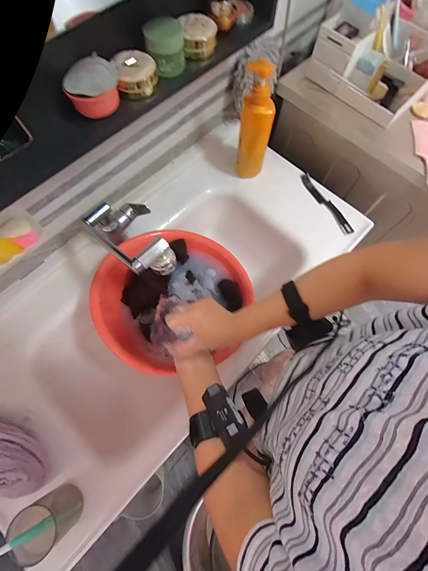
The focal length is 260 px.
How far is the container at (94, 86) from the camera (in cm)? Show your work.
Edges: (94, 53), (94, 119)
Physical span: about 10.1 cm
Span in pixels = 119 - 53 = 66 px
Depth = focal length * physical span / span in pixels = 260 * 10.1 / 66 = 39.8 cm
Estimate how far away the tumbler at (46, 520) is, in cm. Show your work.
Edges: (77, 487), (14, 558)
Physical span: about 16.4 cm
Span in pixels = sqrt((77 - 14)^2 + (558 - 487)^2) = 95 px
Depth = focal length * physical span / span in pixels = 260 * 16.4 / 95 = 44.9 cm
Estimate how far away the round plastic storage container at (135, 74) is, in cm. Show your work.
Edges: (134, 49), (134, 99)
Physical span: about 8.1 cm
Span in pixels = 99 - 49 = 50 px
Depth = focal length * physical span / span in pixels = 260 * 8.1 / 50 = 42.1 cm
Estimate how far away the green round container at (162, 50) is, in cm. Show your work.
Edges: (160, 16), (173, 78)
Physical span: about 10.1 cm
Span in pixels = sqrt((173 - 160)^2 + (78 - 16)^2) = 63 px
Depth = focal length * physical span / span in pixels = 260 * 10.1 / 63 = 41.7 cm
